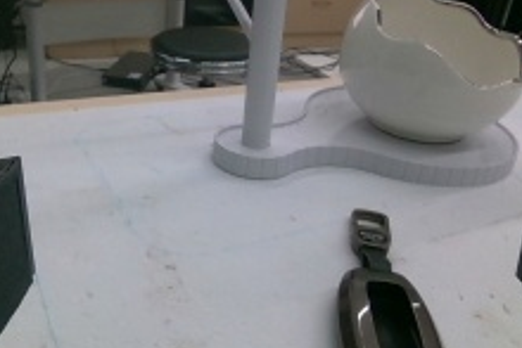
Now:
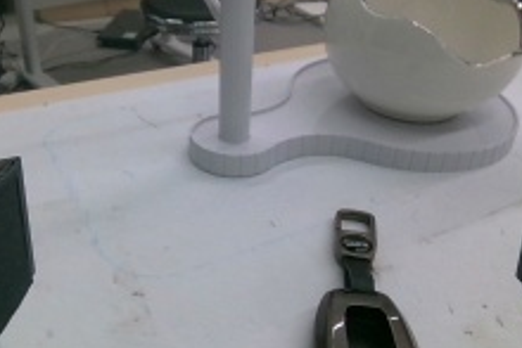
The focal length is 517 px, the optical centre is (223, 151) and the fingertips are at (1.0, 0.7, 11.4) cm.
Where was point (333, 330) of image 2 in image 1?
[356, 300]
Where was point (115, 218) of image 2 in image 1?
[145, 205]
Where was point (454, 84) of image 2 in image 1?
[460, 104]
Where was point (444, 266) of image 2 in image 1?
[453, 262]
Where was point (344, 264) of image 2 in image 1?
[363, 252]
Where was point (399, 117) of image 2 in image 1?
[409, 137]
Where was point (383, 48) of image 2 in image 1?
[397, 69]
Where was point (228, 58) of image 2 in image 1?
[257, 68]
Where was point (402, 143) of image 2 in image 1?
[412, 158]
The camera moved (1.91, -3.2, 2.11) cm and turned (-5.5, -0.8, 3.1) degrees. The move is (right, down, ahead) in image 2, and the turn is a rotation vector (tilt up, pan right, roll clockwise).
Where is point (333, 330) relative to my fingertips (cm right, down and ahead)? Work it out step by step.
Match in image 1: (356, 300)
Lens distortion: small
Without the rotation = (356, 300) rotated by (5.5, 0.8, -3.1) degrees = (367, 241)
Parallax in y = 241 - 330 = -89 px
Pixels from centre = 241 - 151 = 90 px
Depth = (focal length * move down - pixels from centre * move ahead) / parallax = (517 * (-3.2) - 90 * 2.11) / (-89) = (-1654.4 - 189.9) / (-89) = -1844.3 / (-89) = 20.7 cm
Right of the camera = (x - centre x) * depth / focal length = (333 - 223) * 20.7 / 517 = 4.4 cm
Down from the camera = (y - centre y) * depth / focal length = (330 - 151) * 20.7 / 517 = 7.2 cm
Offset = (right, down, depth) - fingertips = (4.4, 7.2, 20.7) - (1.0, 0.7, 11.4) = (3.4, 6.5, 9.3) cm
Between the fingers? no
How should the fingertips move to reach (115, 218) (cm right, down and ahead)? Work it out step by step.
Match in image 1: (145, 205)
Lens distortion: small
Without the rotation = (145, 205) rotated by (5.5, 0.8, -3.1) degrees = (154, 159)
Parallax in y = 159 - 218 = -59 px
Pixels from centre = 159 - 151 = 8 px
Depth = (focal length * move down - pixels from centre * move ahead) / parallax = (517 * (-3.2) - 8 * 2.11) / (-59) = (-1654.4 - 16.88) / (-59) = -1671.28 / (-59) = 28.3 cm
Right of the camera = (x - centre x) * depth / focal length = (115 - 223) * 28.3 / 517 = -5.9 cm
Down from the camera = (y - centre y) * depth / focal length = (218 - 151) * 28.3 / 517 = 3.7 cm
Offset = (right, down, depth) - fingertips = (-5.9, 3.7, 28.3) - (1.0, 0.7, 11.4) = (-6.9, 3.0, 16.9) cm
Between the fingers? no
